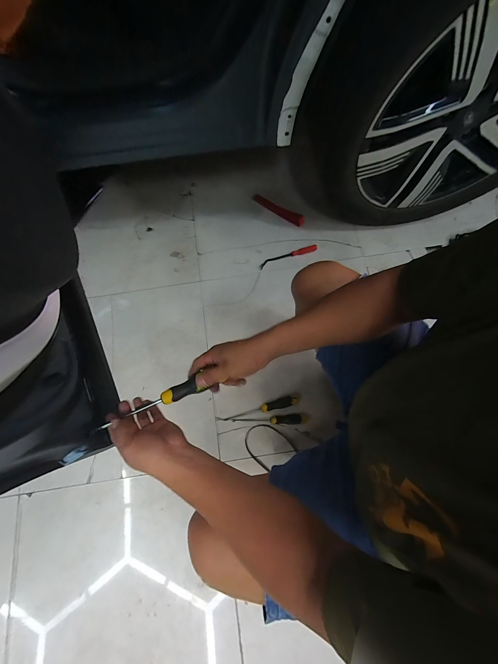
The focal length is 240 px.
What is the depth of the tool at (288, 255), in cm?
89.3
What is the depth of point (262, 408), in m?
0.738
